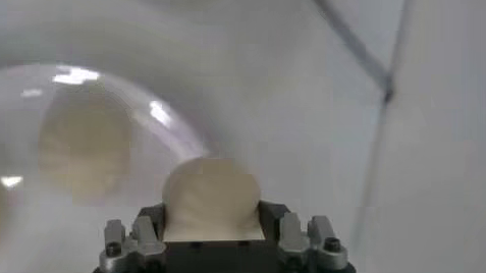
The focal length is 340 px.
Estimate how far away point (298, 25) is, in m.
0.390
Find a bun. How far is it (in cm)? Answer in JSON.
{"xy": [212, 194], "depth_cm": 23.0}
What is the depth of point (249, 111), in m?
0.370
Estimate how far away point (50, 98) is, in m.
0.295
